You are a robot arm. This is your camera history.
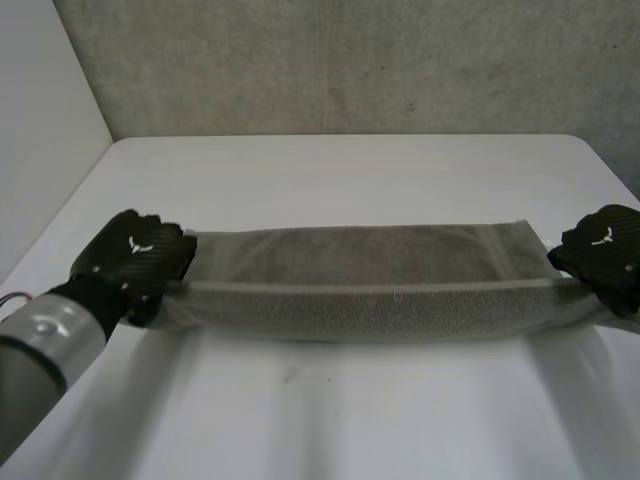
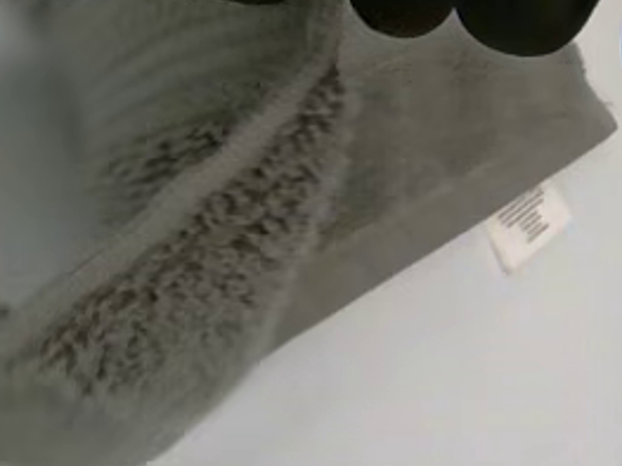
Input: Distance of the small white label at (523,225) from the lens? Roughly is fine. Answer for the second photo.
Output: Approximately 16 inches.
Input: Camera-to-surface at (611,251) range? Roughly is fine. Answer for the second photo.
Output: 17 inches or so.
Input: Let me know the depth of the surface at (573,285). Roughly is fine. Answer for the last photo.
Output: Depth: 16 inches.
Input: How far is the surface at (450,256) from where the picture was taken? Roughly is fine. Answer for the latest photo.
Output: Looks like 15 inches.
